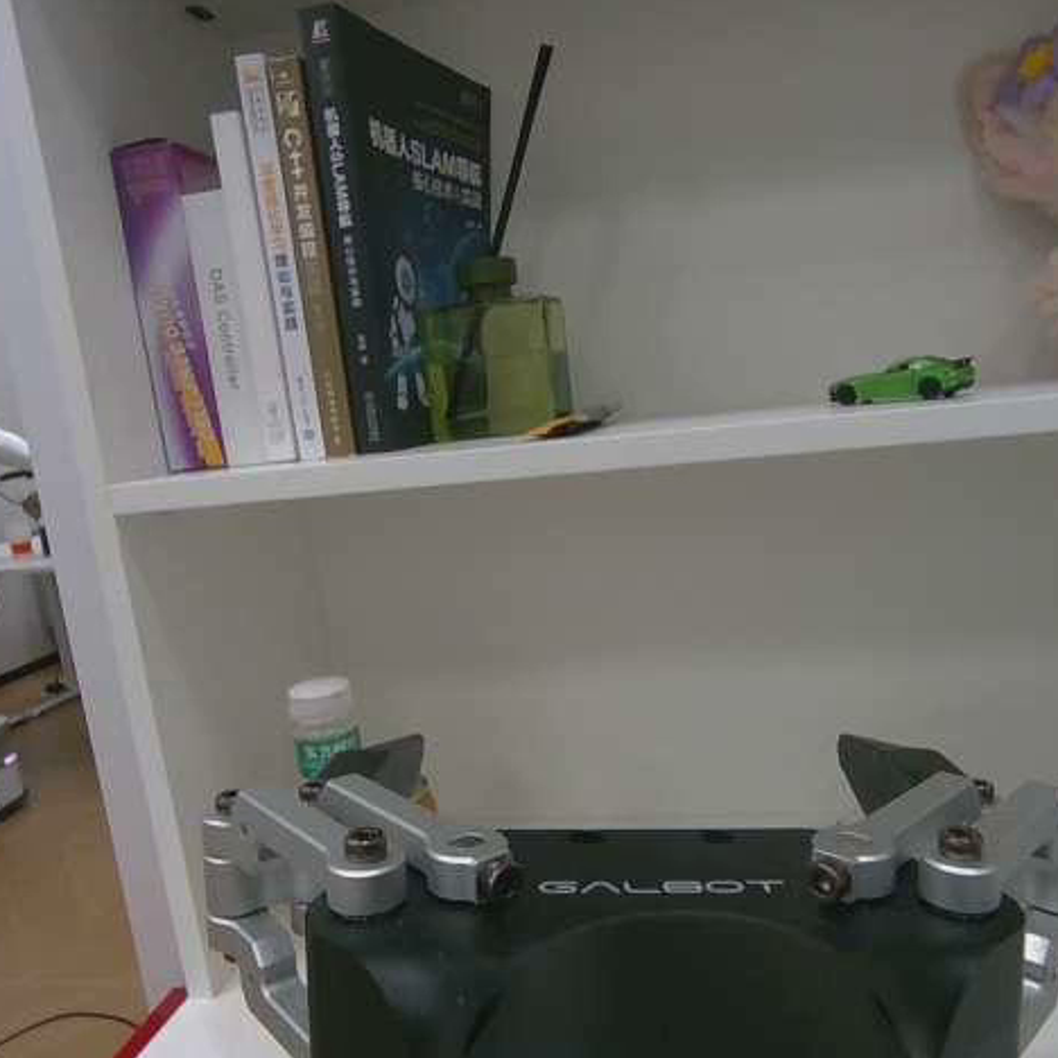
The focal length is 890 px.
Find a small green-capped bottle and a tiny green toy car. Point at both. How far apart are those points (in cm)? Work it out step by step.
Small green-capped bottle: at (496, 349), depth ≈ 58.2 cm
Tiny green toy car: at (916, 378), depth ≈ 50.0 cm
Offset across the image ≈ 24.8 cm
Depth offset = 58.2 − 50.0 = 8.2 cm
Distance = √(offset across the image² + depth offset²) = √(24.8² + 8.2²) = 26.1 cm
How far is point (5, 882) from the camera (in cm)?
228.8
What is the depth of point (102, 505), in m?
0.52
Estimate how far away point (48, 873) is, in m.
2.31
